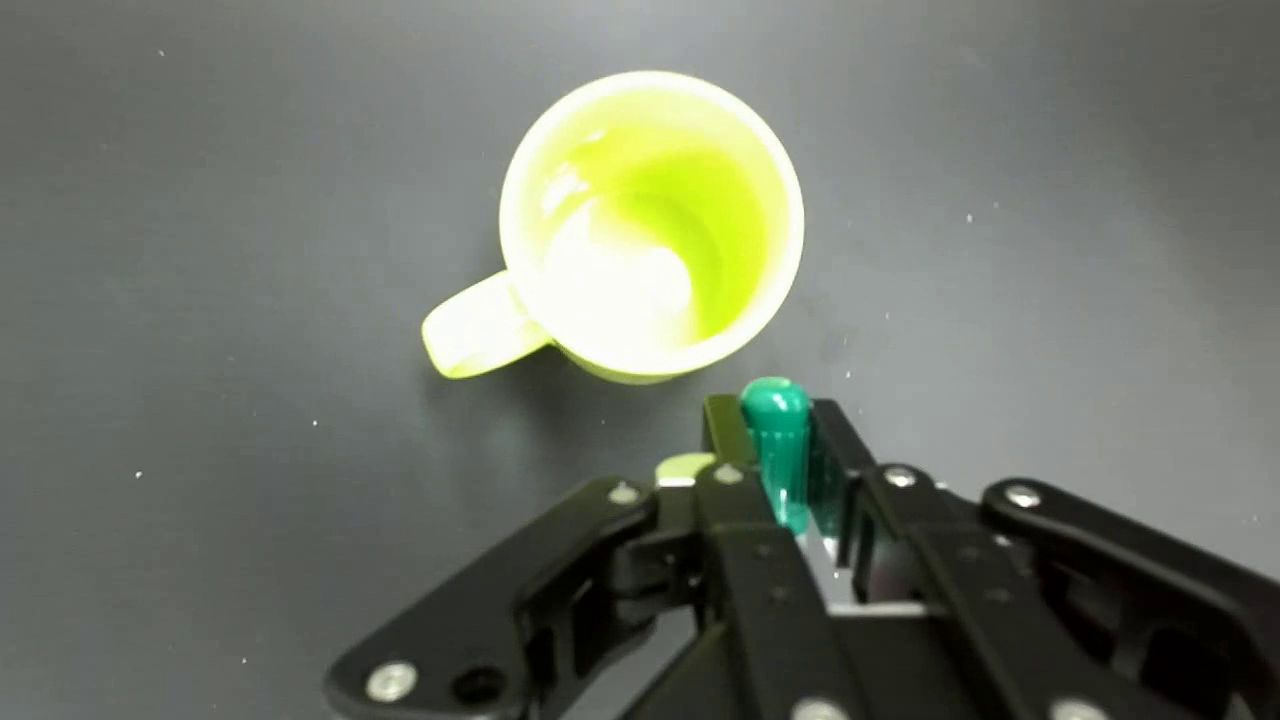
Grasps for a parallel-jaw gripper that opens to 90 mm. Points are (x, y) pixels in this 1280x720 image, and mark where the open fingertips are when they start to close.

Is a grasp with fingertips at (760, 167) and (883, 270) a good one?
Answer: No

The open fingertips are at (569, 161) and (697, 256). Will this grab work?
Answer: No

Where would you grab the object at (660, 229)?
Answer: [[510, 329], [789, 307]]

